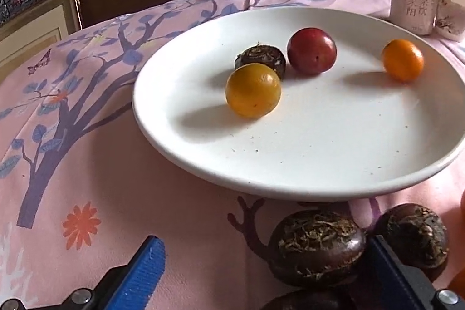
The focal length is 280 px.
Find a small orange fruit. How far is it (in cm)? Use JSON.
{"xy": [253, 91], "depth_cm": 16.9}
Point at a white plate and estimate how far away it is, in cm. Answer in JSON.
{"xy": [346, 132], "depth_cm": 17.8}
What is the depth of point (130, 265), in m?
0.09
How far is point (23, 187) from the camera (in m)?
0.17
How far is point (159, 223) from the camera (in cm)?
14.7
